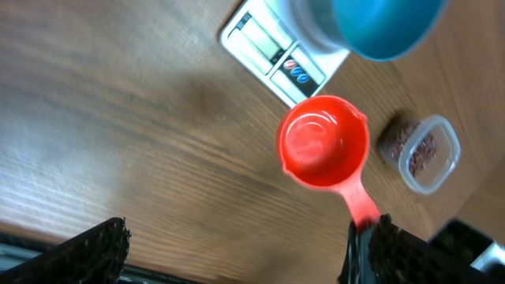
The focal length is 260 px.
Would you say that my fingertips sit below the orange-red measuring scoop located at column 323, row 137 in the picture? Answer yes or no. yes
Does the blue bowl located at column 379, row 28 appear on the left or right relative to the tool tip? right
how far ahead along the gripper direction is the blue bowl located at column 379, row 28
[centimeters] ~27.8 centimeters
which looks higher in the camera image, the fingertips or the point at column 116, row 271 the fingertips
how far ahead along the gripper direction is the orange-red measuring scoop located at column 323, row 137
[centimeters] ~10.3 centimeters
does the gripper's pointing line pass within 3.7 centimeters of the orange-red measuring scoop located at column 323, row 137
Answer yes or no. no
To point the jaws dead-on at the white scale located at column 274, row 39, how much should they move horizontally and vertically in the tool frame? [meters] right 0.025 meters / up 0.048 meters
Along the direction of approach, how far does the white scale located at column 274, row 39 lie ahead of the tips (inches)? ~9.9 inches
